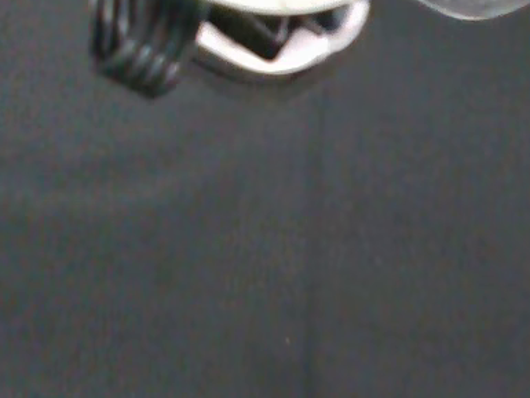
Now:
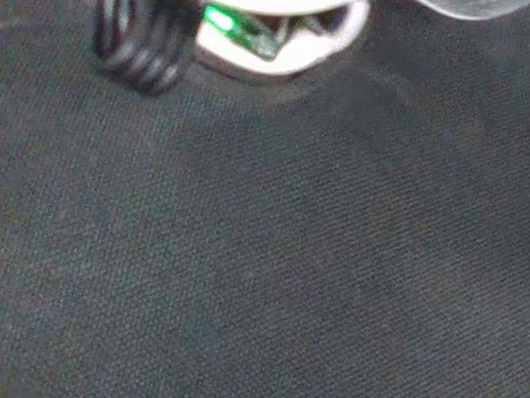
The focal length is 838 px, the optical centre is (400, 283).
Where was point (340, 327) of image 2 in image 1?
[169, 277]
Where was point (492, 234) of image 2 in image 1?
[241, 239]
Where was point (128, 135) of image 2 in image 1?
[70, 195]
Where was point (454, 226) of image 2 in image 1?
[223, 235]
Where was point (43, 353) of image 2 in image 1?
[39, 284]
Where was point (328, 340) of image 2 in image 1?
[163, 282]
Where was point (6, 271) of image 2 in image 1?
[21, 252]
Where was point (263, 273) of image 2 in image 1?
[133, 254]
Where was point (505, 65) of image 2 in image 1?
[248, 163]
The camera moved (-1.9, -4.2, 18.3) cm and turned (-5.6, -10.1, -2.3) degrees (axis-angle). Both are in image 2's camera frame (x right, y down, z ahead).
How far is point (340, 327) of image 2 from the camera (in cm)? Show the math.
Same point in image 1: (169, 277)
Lens distortion: small
Without the rotation = (169, 277) rotated by (5.6, 10.1, 2.3) degrees = (323, 190)
Shift in y = 190 − 327 = -137 px
Pixels from centre = 190 − 283 = -93 px
Depth = (focal length × move down − pixels from centre × move ahead) ÷ shift = (838 × (-4.2) − (-93) × 18.3) ÷ (-137) = (-3519.6 − (-1701.9)) ÷ (-137) = -1817.7 ÷ (-137) = 13.3 cm
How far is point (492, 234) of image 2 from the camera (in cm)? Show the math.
Same point in image 1: (241, 239)
Lens distortion: small
Without the rotation = (241, 239) rotated by (5.6, 10.1, 2.3) degrees = (393, 154)
Shift in x = 393 − 492 = -99 px
Pixels from centre = 393 − 400 = -7 px
Depth = (focal length × move right − pixels from centre × move ahead) ÷ shift = (838 × (-1.9) − (-7) × 18.3) ÷ (-99) = (-1592.2 − (-128.1)) ÷ (-99) = -1464.1 ÷ (-99) = 14.8 cm
